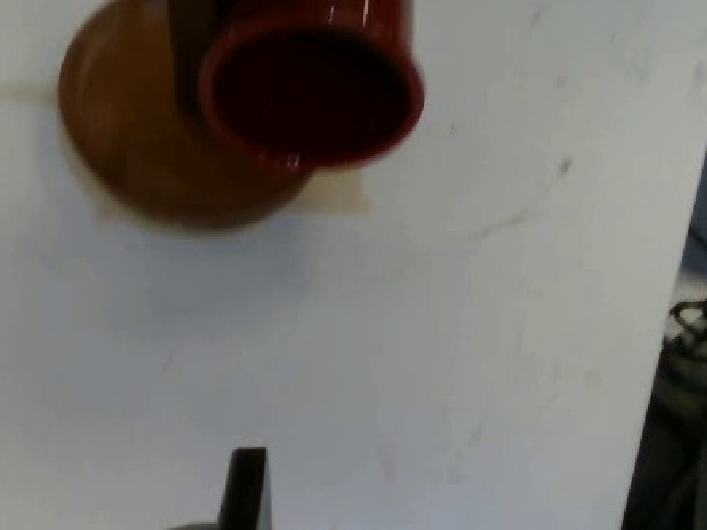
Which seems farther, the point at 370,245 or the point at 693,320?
the point at 693,320

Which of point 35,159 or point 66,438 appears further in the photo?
point 35,159

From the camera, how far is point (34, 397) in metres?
0.45

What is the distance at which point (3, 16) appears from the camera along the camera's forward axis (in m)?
0.54

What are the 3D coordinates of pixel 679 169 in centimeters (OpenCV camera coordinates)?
(17.3, -5.1, 53.0)

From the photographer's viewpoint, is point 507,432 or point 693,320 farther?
point 693,320

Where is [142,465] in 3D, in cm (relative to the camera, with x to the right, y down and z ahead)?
(-9.8, 9.3, 43.9)

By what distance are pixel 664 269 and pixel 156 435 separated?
26.9 cm

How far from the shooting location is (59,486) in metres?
0.43

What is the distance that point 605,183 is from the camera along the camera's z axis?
0.52m

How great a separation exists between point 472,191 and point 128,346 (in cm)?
19.6

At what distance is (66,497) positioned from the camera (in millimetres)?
430

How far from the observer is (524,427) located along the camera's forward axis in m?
0.46

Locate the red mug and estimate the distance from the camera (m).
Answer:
(309, 77), 0.466 m

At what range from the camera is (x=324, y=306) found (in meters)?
0.48

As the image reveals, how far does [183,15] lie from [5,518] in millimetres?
239

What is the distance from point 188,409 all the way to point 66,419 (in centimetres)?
5.7

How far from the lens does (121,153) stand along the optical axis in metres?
0.49
